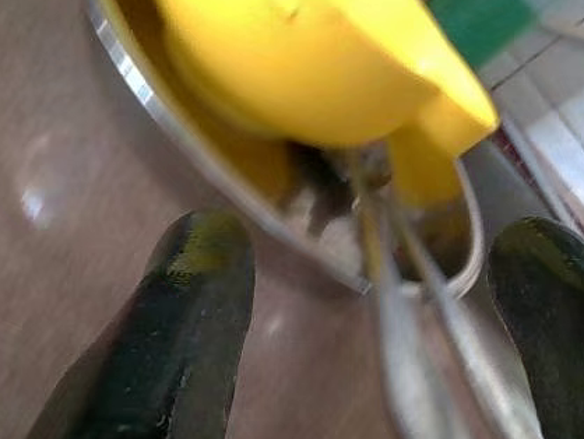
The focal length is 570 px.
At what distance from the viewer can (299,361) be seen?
0.15m

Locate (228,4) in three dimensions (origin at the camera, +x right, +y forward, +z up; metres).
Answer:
(-0.016, 0.140, 0.053)

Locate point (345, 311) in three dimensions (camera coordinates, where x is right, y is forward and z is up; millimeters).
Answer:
(17, 173, -28)

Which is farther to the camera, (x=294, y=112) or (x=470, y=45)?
(x=470, y=45)

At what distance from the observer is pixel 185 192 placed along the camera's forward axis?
152mm

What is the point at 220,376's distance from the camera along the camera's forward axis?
75mm

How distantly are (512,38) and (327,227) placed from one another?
0.24m

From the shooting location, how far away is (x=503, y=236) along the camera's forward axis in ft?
0.33

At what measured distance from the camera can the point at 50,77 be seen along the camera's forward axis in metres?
0.14

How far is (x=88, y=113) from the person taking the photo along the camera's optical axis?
0.471 ft

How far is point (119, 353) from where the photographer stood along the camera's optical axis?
64 millimetres

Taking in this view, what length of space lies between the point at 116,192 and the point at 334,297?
0.238 ft

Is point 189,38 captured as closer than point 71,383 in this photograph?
No

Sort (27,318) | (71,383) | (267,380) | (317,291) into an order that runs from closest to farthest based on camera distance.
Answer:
1. (71,383)
2. (27,318)
3. (267,380)
4. (317,291)

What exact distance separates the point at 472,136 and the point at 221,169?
93mm

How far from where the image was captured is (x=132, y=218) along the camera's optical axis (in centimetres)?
13.6

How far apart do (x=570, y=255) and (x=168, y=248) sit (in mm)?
61

